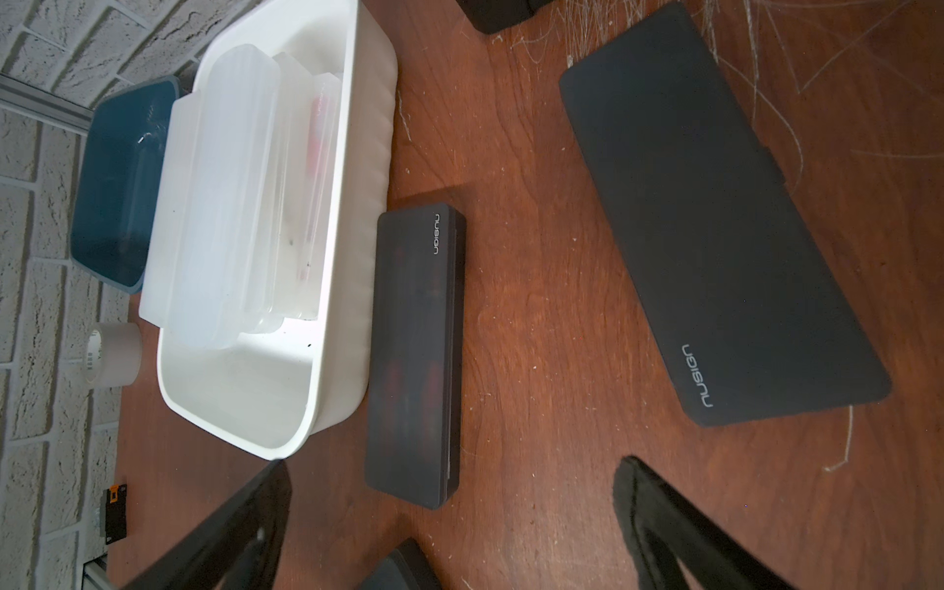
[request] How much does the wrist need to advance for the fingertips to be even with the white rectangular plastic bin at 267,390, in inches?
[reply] 7.4 in
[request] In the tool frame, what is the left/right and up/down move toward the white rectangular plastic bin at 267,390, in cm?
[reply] Left: 18.9 cm, down: 14.3 cm
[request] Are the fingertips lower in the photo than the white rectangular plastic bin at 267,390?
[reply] Yes
